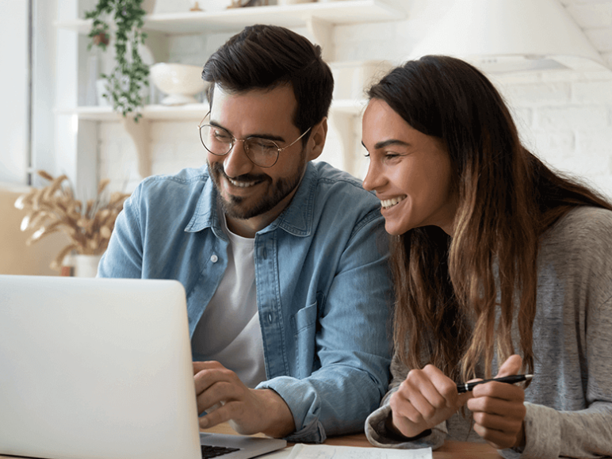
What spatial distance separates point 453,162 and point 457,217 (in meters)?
0.08

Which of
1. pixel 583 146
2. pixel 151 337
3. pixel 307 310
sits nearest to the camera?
pixel 151 337

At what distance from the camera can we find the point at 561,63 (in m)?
2.35

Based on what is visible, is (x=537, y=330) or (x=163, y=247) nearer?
(x=537, y=330)

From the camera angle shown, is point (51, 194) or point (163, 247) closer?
point (163, 247)

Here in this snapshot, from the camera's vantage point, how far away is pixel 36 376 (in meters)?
0.89

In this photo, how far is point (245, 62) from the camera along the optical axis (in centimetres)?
135

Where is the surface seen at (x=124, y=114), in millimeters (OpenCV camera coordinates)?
(-630, -399, 2684)

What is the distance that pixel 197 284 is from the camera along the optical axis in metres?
1.43

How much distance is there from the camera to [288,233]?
1.40 m

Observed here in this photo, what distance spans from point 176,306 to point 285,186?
0.63m

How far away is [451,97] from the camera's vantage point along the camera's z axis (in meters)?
1.13

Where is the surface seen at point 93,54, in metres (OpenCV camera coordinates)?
(-0.82, -0.68, 2.99)

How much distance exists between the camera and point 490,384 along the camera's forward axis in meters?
0.90

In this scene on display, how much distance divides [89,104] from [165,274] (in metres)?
1.64

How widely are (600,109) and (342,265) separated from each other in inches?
56.6

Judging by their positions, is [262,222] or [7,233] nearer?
[262,222]

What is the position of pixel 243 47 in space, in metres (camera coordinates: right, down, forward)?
(-0.11, -0.33, 1.38)

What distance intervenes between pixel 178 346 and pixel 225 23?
6.75 ft

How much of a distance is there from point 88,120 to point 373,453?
2.32m

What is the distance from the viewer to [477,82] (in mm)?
1141

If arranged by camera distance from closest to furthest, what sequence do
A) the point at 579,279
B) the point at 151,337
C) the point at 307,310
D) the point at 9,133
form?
the point at 151,337, the point at 579,279, the point at 307,310, the point at 9,133

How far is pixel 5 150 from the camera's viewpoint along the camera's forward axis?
3018mm
